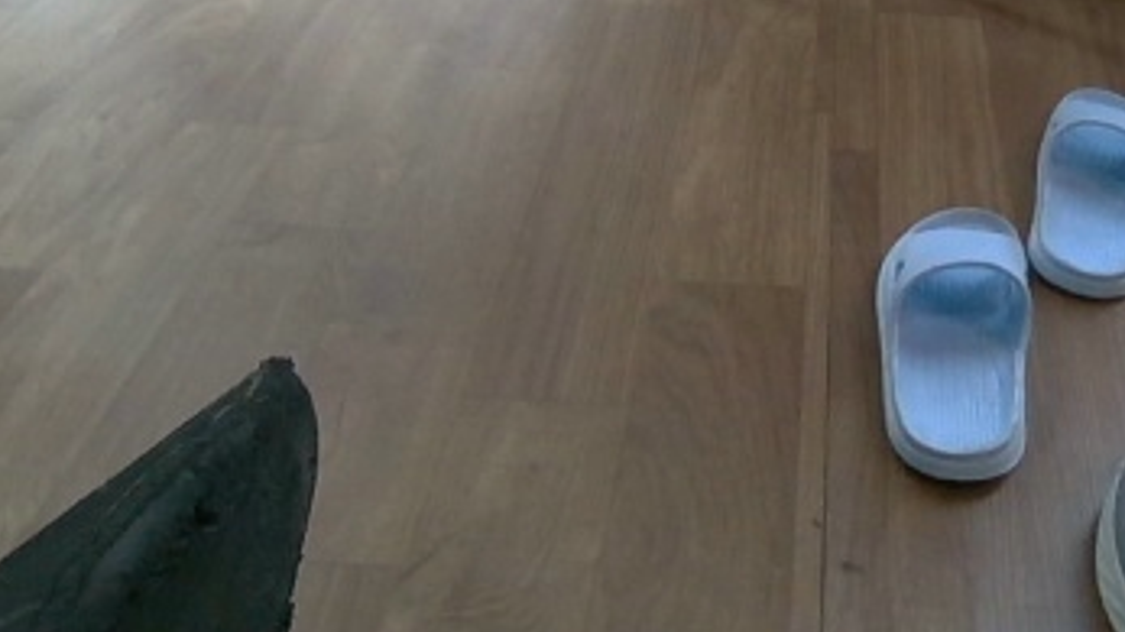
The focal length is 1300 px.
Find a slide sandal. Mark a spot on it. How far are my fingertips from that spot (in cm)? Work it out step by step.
Where the fingertips would meet: pixel (826, 409), depth ≈ 10.2 cm
Slide sandal: pixel (954, 280), depth ≈ 78.2 cm
Forward = object depth - fingertip depth = 78.2 - 10.2 = 68.0 cm
Right of the fingertips ≈ 13.7 cm
Down from the fingertips ≈ 6.5 cm
Straight-line distance = √(forward² + right² + down²) = √(68.0² + 13.7² + 6.5²) = 69.7 cm
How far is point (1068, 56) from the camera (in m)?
1.134
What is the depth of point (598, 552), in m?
0.701
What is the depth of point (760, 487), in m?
0.739
